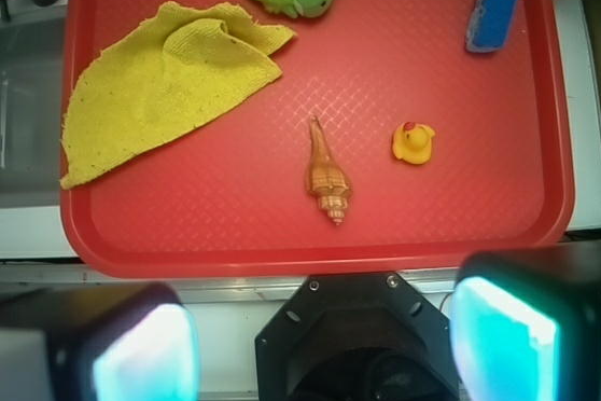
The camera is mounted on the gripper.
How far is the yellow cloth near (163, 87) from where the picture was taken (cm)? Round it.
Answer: I'd estimate 28 centimetres.
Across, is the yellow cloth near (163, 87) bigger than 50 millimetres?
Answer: yes
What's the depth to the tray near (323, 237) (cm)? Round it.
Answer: About 28 centimetres.
